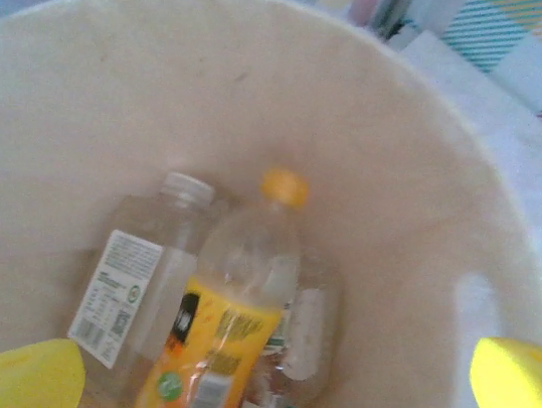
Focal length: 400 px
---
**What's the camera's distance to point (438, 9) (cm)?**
55.0 centimeters.

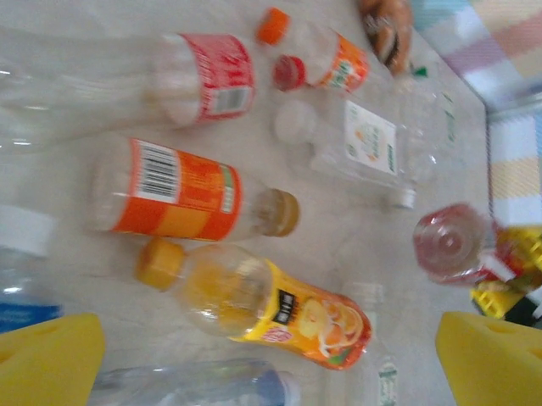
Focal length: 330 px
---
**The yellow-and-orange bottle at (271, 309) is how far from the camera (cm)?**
22.5 centimeters.

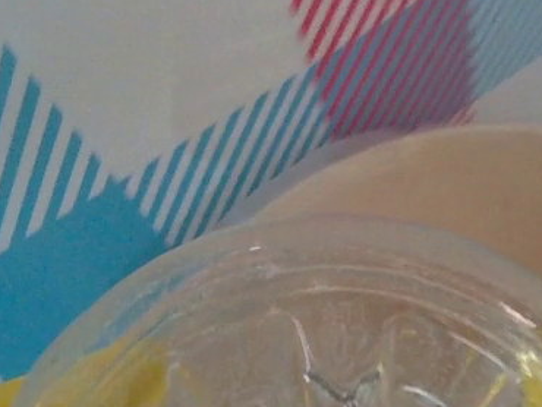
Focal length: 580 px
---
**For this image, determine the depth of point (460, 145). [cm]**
23.9 centimeters.

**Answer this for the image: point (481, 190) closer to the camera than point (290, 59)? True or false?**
False.

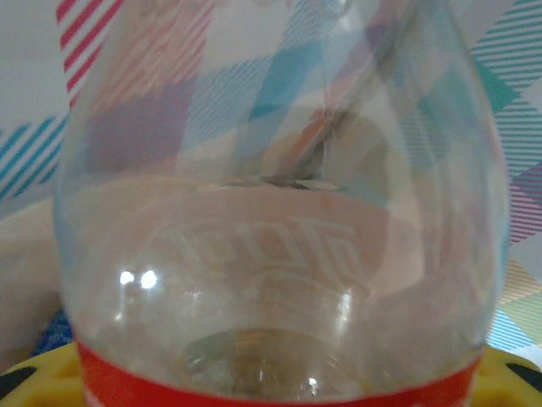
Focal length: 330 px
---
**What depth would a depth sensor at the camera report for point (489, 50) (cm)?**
42.8 centimeters.

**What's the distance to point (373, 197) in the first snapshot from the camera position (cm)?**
23.4 centimeters.

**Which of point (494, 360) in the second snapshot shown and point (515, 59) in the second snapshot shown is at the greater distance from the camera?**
Point (515, 59) in the second snapshot shown.

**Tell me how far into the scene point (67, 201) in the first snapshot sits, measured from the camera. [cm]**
23.7 centimeters.

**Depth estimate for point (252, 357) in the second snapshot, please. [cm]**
27.9 centimeters.

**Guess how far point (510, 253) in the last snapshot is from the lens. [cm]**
53.2 centimeters.

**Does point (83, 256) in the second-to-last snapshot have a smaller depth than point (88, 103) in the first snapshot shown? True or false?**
False.

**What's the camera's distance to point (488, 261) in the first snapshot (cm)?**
16.5 centimeters.

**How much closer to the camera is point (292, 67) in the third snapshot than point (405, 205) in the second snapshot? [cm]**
19.8 centimeters.

